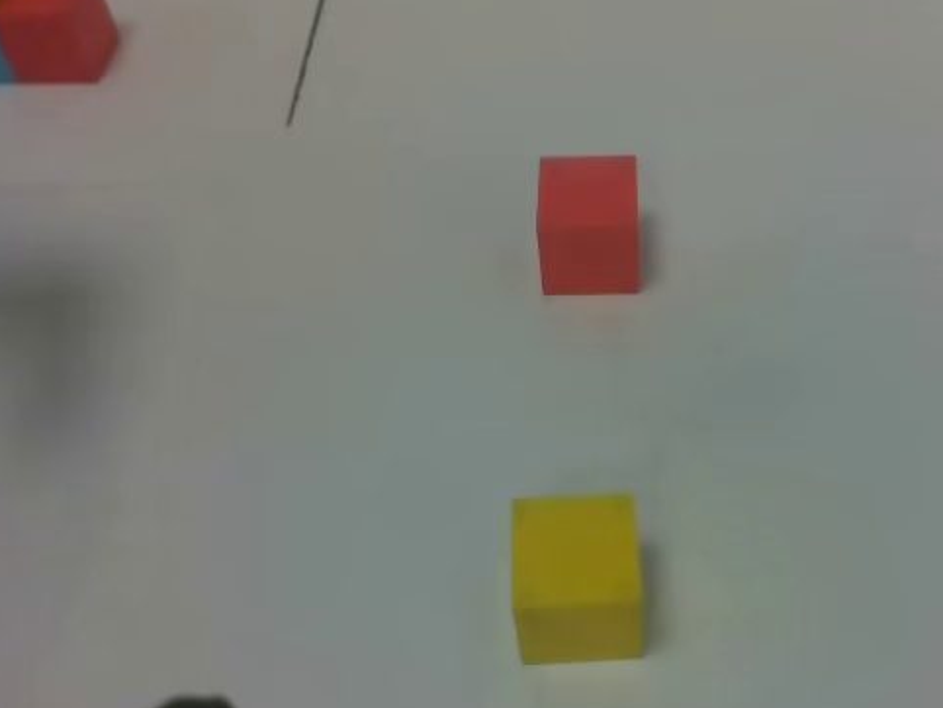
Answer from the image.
Query: Depth comparison between the red cube at pixel [587, 221] and the yellow cube at pixel [578, 579]: which is farther? Tell me briefly.
Result: Farther: the red cube
Query: Before the grasp: does the red cube at pixel [587, 221] fit within a 1.8 cm grip aperture?
Result: nope
Query: The yellow cube at pixel [578, 579] less wide than 9.6 cm?
Result: yep
Query: Checking: how far is the yellow cube at pixel [578, 579] from the red cube at pixel [587, 221]? Tell me briefly.
Result: Roughly 15.9 cm.
